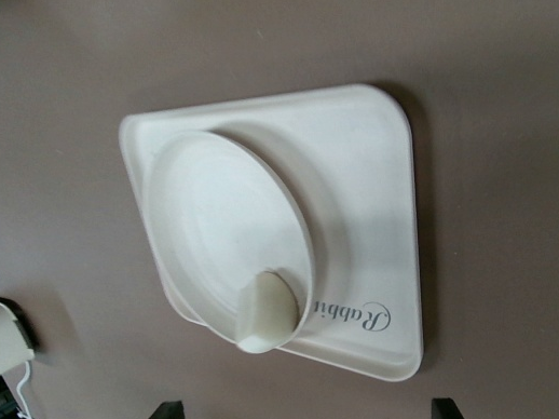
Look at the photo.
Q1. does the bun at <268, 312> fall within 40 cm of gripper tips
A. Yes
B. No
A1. A

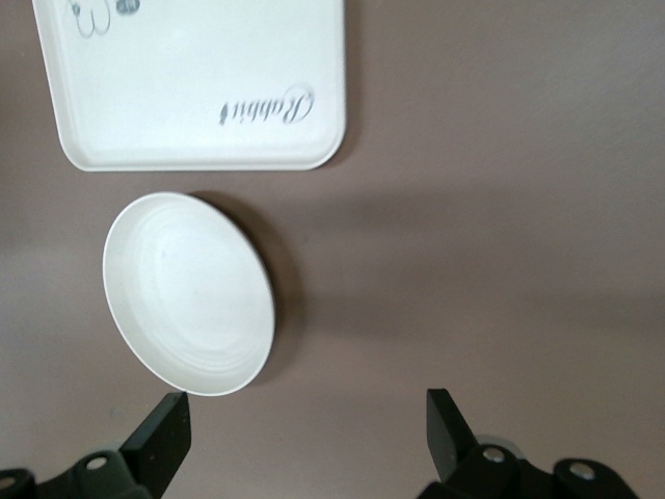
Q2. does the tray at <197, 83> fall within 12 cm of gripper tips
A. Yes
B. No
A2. B

